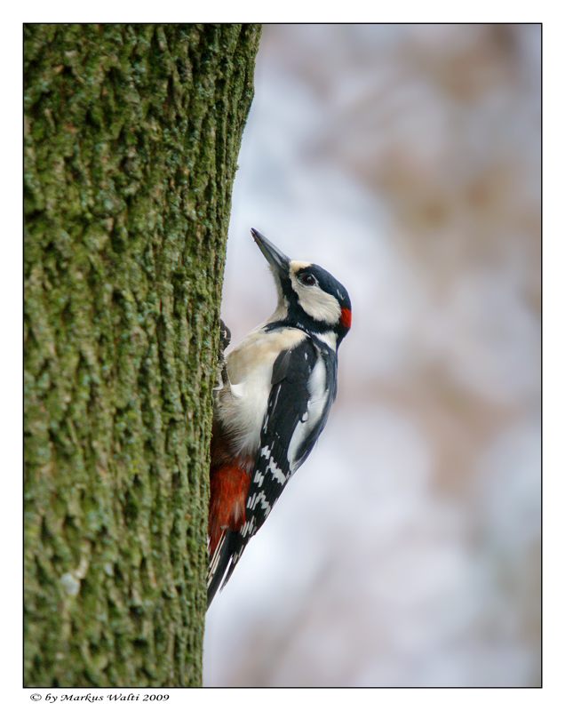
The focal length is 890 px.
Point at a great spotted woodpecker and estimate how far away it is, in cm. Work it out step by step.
Position in the image: (271, 405)
Opposite edges: (210, 603), (314, 264)
Size in pixels = √((314 − 210)² + (603 − 264)²) = 355 px
Real size ≈ 20.0 cm
Distance = focal length × real size / size in pixels = 890 × 20.0 / 355 = 50.1 cm
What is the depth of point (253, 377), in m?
0.503
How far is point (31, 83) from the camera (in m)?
0.330
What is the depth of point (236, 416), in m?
0.488
